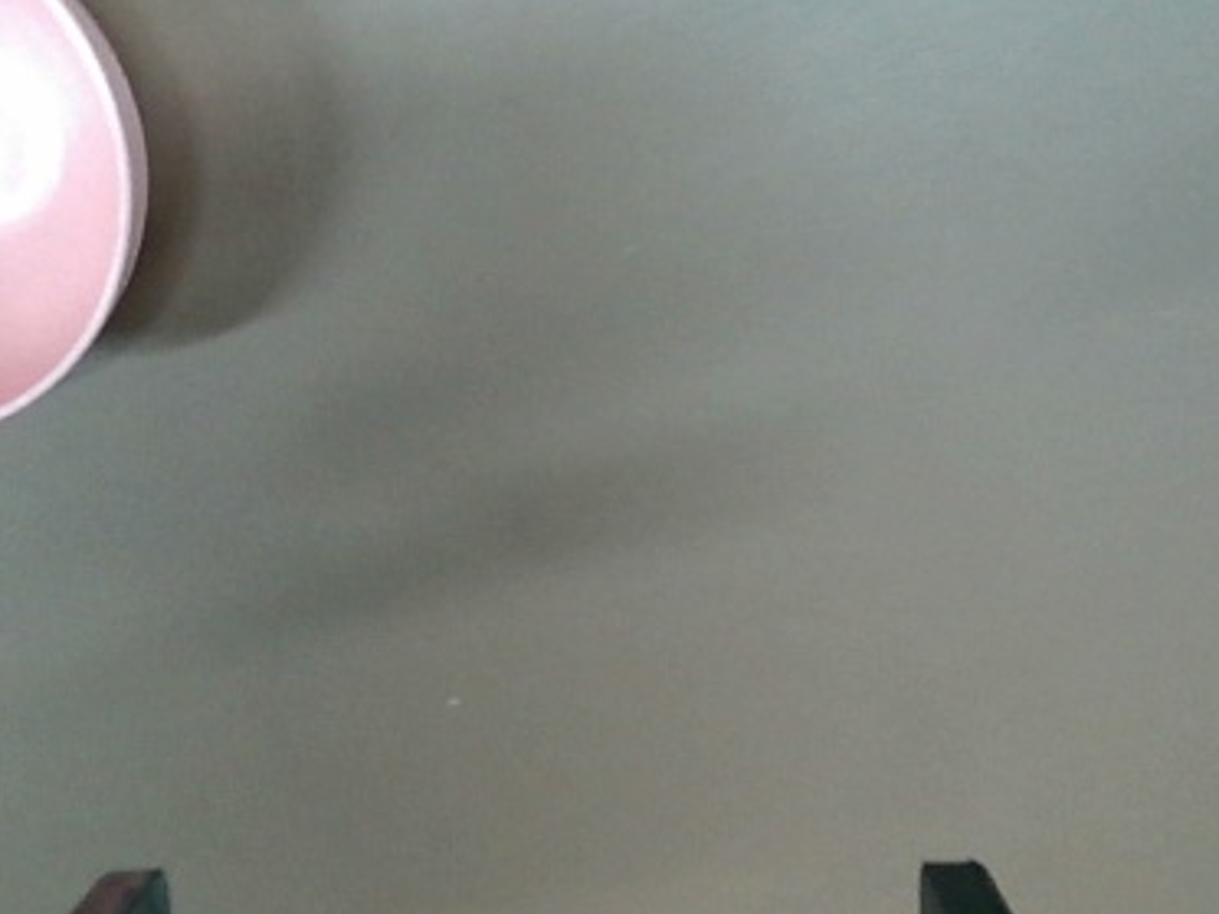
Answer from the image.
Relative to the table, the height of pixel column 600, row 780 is 0.0 inches.
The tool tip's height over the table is 8.6 inches.
